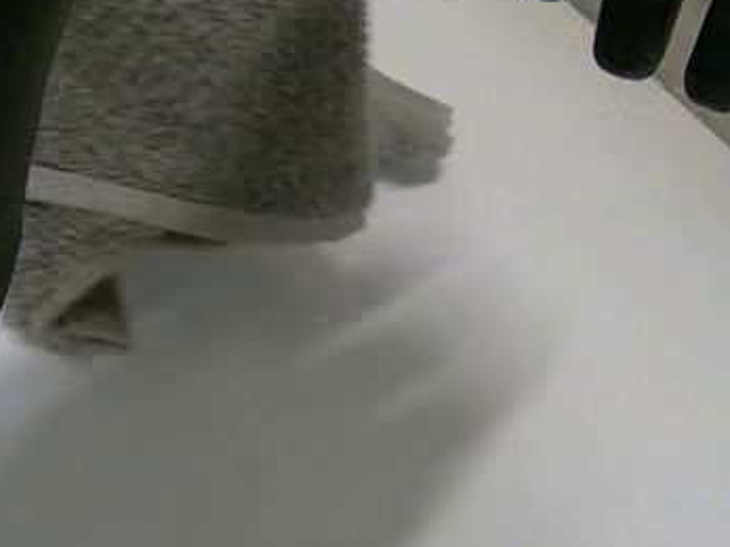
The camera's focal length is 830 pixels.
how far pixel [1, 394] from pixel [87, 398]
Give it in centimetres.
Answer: 1.7 cm
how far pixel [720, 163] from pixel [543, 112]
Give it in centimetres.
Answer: 20.0 cm
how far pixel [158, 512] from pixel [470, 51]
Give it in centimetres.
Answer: 34.2 cm
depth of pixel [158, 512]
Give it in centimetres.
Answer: 16.8 cm
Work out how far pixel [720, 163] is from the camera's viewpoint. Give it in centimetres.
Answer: 57.1 cm
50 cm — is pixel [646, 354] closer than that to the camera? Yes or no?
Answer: Yes
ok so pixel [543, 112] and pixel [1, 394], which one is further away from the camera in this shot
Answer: Pixel [543, 112]
